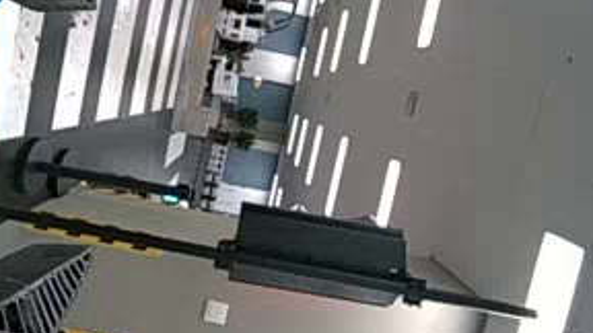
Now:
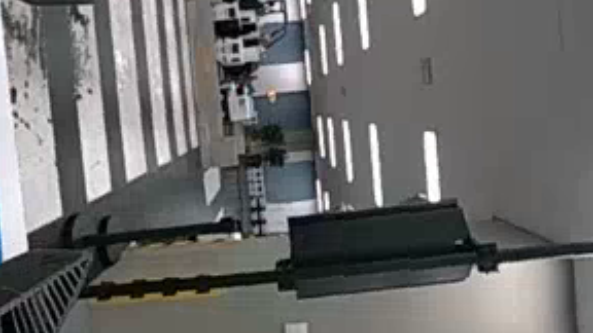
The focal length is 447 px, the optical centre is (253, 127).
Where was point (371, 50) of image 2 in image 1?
[366, 67]
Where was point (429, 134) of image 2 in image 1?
[395, 163]
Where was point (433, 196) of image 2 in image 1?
[381, 221]
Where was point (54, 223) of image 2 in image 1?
[14, 140]
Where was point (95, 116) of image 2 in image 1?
[83, 48]
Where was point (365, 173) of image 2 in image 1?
[324, 181]
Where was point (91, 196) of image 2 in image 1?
[57, 124]
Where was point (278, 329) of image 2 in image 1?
[200, 303]
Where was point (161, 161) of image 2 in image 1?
[133, 111]
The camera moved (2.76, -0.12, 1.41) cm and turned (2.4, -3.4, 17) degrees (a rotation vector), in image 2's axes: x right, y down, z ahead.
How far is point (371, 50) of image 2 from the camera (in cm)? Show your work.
Same point in image 1: (366, 67)
Lens distortion: small
Without the rotation = (366, 67) rotated by (-2.4, 3.4, -17) degrees = (373, 50)
Shift in x = 373 − 371 = 2 px, too small to triangulate
Depth ≈ 663.5 cm
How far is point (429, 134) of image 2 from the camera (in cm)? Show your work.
Same point in image 1: (395, 163)
Lens distortion: small
Without the rotation = (395, 163) rotated by (-2.4, 3.4, -17) degrees = (432, 134)
Shift in x = 432 − 429 = 3 px, too small to triangulate
Depth ≈ 451.5 cm
